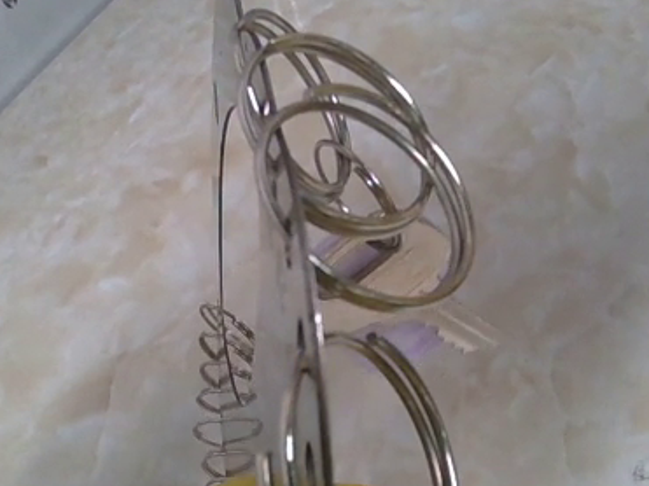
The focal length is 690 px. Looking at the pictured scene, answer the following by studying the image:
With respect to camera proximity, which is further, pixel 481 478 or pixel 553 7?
pixel 553 7

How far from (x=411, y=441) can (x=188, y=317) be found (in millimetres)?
133

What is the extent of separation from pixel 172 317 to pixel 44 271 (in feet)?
0.329

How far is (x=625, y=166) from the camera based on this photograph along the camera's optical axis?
334 mm

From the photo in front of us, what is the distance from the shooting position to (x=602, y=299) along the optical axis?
0.292 metres

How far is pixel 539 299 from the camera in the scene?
29.9cm

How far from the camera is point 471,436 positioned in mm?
268

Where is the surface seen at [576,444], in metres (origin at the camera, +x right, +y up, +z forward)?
(0.093, -0.075, 0.256)

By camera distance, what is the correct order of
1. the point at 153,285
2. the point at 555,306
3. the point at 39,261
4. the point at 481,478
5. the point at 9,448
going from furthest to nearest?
the point at 39,261, the point at 153,285, the point at 9,448, the point at 555,306, the point at 481,478

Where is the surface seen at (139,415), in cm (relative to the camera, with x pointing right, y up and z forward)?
(-8.6, -8.0, 31.4)

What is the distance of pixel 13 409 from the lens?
33.5 cm

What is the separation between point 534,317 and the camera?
0.295m

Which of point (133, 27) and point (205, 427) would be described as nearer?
point (205, 427)

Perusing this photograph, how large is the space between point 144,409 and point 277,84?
23.4 cm

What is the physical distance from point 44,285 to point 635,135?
32.5cm

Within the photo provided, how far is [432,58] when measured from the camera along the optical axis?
0.427 m

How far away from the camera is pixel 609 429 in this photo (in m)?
0.256

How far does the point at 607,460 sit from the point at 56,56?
52.0cm

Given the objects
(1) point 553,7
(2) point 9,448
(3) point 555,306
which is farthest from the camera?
(1) point 553,7

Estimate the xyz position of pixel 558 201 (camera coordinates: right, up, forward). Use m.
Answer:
(0.111, 0.019, 0.331)

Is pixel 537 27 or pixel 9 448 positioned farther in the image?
pixel 537 27

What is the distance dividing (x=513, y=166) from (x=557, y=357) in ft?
0.367

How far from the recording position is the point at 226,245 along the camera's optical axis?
1.216ft
